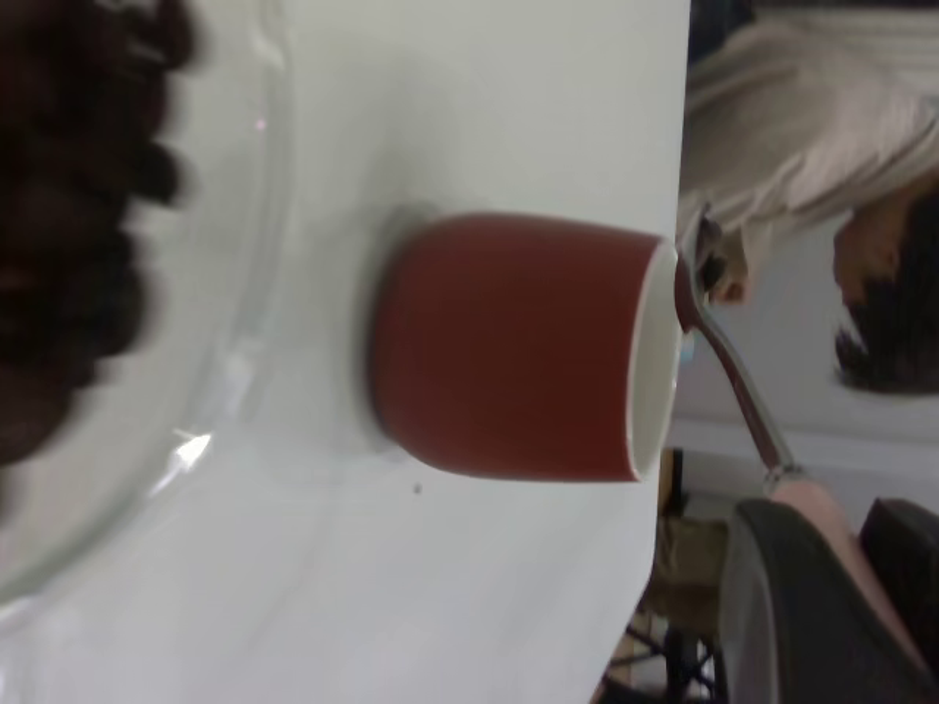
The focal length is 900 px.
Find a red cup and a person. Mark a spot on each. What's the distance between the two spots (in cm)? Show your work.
Red cup: pixel (506, 346), depth ~ 27.1 cm
Person: pixel (822, 131), depth ~ 90.0 cm
Gap across the image ~ 40.1 cm
Depth gap = 90.0 - 27.1 = 62.9 cm
Straight-line distance = sqrt(gap across the image**2 + depth gap**2) = sqrt(40.1**2 + 62.9**2) = 74.6 cm
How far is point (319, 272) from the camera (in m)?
0.27
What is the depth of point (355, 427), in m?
0.30
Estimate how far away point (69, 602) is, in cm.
19.5
